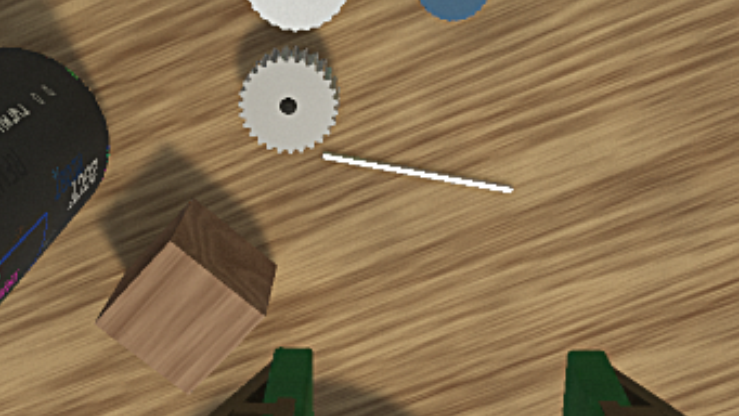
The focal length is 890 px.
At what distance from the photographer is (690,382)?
361mm

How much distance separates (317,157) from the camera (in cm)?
32.7

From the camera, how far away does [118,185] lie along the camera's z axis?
0.33 m

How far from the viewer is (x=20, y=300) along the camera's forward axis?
1.140 feet

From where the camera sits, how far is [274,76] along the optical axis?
29.6 cm

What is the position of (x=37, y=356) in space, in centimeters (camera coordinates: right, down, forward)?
(-13.0, 5.8, 35.6)

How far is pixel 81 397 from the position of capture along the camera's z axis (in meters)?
0.36

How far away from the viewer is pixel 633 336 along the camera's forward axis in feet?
1.16

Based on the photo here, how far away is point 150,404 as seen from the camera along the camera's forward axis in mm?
364
